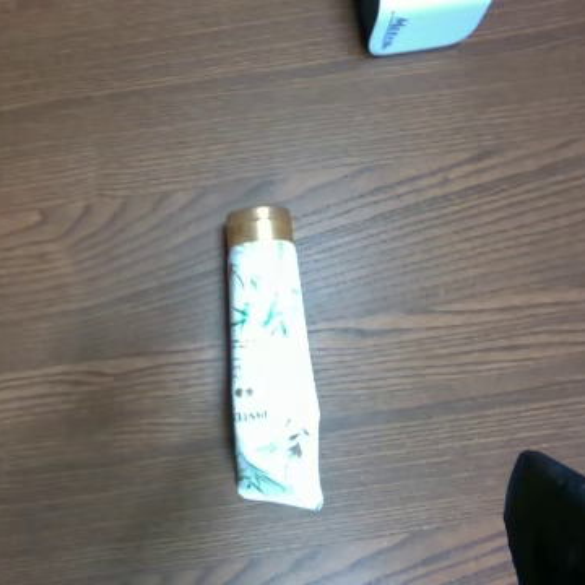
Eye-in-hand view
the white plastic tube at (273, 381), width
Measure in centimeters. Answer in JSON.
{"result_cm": 5.3}
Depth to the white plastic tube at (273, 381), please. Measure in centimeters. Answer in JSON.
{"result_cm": 35.5}
